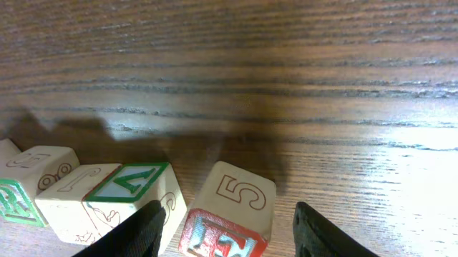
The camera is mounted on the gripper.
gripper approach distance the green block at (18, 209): 0.018 metres.
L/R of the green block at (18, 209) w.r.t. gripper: Left.
